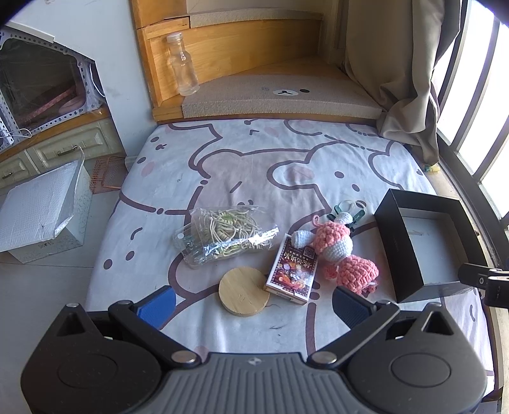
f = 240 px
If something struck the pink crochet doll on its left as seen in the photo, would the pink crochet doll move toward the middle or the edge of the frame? The edge.
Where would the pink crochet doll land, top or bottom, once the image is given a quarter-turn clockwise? Bottom.
